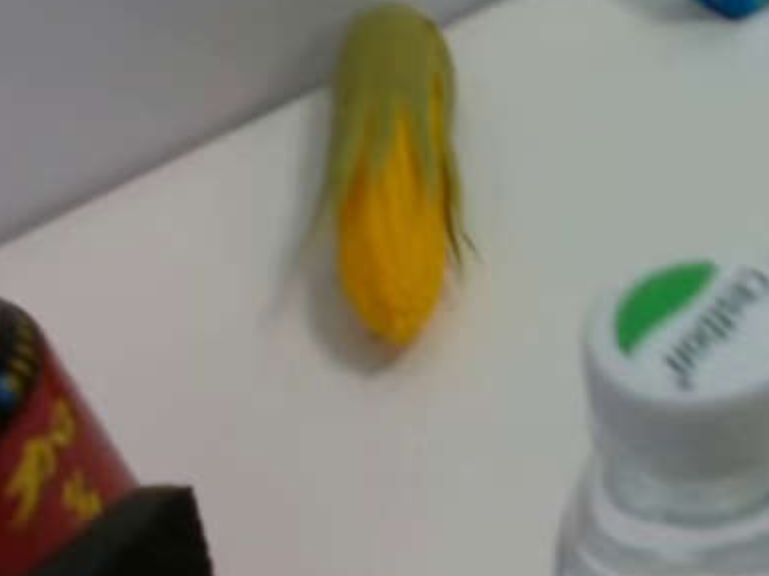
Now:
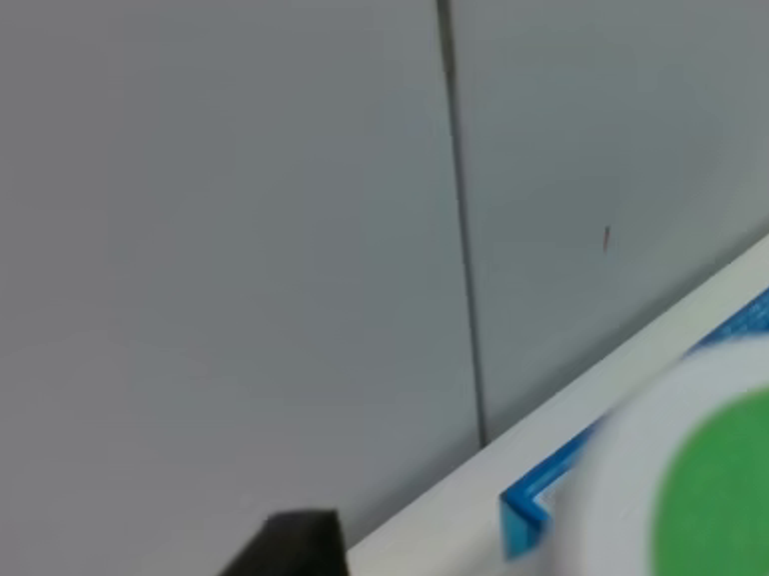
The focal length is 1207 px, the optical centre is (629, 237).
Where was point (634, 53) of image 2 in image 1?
out of view
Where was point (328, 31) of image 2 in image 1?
out of view
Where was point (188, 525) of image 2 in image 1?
out of view
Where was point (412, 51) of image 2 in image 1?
out of view
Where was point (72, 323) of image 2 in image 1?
out of view
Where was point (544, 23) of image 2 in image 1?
out of view
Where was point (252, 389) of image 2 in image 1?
out of view
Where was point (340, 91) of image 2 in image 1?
out of view
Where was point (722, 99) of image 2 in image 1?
out of view
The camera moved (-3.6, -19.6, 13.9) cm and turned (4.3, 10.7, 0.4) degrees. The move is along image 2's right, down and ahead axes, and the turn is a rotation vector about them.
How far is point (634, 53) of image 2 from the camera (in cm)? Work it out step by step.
Match in image 1: out of view, so can't triangulate
Estimated depth ≈ 43.4 cm
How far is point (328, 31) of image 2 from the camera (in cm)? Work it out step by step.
Match in image 1: out of view, so can't triangulate
Estimated depth ≈ 32.7 cm
